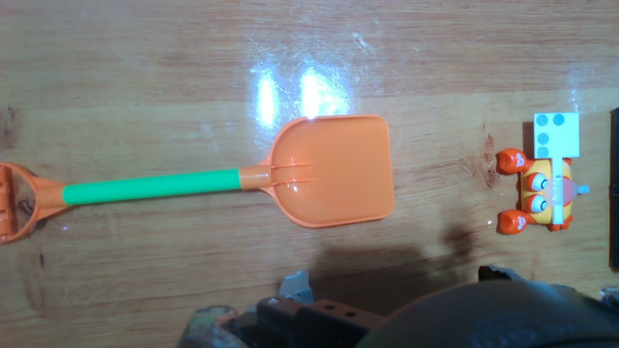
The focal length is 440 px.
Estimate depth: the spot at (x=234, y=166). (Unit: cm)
42.7 centimeters
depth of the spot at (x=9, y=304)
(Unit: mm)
434 millimeters
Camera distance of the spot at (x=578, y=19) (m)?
0.420 meters
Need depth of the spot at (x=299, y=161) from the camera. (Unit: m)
0.415 meters
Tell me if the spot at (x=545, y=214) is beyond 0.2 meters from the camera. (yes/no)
Yes
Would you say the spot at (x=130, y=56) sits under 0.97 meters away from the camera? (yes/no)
Yes
